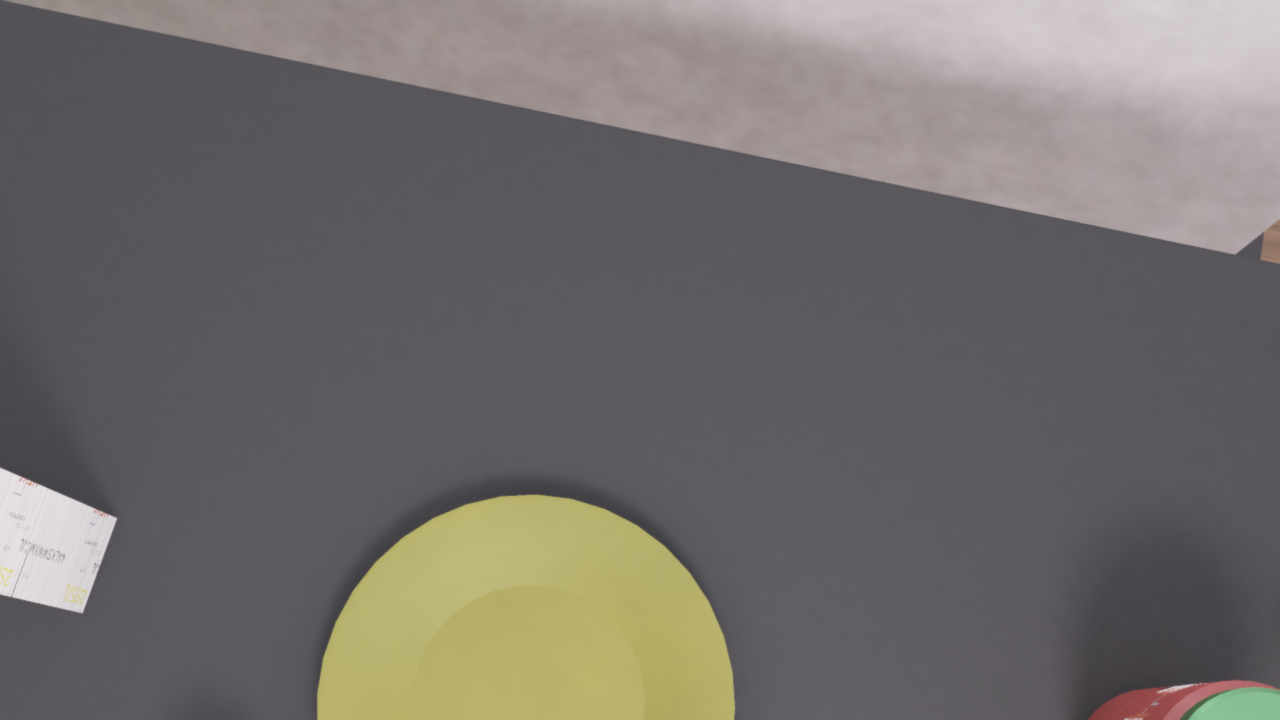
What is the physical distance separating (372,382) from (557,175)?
0.149 metres

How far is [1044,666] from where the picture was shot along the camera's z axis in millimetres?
766

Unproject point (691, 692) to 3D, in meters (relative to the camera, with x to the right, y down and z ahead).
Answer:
(0.025, 0.162, 0.749)

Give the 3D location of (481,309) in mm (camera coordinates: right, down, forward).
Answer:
(-84, -27, 808)

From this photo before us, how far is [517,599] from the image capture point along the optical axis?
76.8 cm

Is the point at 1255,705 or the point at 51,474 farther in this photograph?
the point at 51,474

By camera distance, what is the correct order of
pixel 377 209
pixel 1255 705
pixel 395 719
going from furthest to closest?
1. pixel 377 209
2. pixel 395 719
3. pixel 1255 705

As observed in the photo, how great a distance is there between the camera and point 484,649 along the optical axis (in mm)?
762

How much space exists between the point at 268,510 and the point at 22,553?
133 millimetres

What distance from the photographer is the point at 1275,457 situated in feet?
2.600

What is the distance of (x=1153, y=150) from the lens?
3.987 ft

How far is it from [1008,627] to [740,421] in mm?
170

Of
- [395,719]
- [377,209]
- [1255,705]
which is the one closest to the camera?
[1255,705]

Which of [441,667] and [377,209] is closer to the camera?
[441,667]

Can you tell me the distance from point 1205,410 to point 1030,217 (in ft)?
0.444

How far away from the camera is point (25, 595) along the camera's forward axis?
0.694 meters

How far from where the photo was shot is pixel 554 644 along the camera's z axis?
2.503 feet

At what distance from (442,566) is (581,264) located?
175 millimetres

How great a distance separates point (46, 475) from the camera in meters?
0.786

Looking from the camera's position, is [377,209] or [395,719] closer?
[395,719]

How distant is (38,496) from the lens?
68.0 cm

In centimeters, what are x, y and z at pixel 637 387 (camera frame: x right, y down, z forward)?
(-0.1, 1.4, 79.9)

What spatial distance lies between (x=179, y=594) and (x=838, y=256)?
0.382 m
